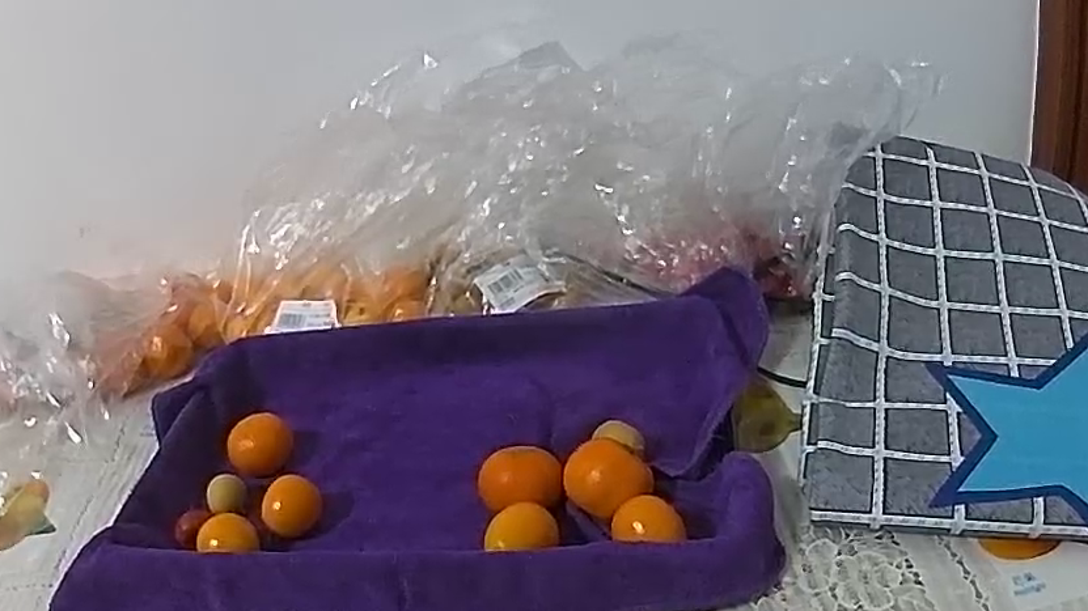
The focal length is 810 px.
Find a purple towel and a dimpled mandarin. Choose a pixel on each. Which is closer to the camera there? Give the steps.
Purple towel: at (396, 414), depth ≈ 48.2 cm
Dimpled mandarin: at (606, 474), depth ≈ 37.3 cm
Depths: 37.3 < 48.2
Closer: dimpled mandarin
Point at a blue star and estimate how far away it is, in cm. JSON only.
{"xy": [1065, 432], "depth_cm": 38.6}
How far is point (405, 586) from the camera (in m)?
0.341
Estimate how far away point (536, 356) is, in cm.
50.7
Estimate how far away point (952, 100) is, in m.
0.647
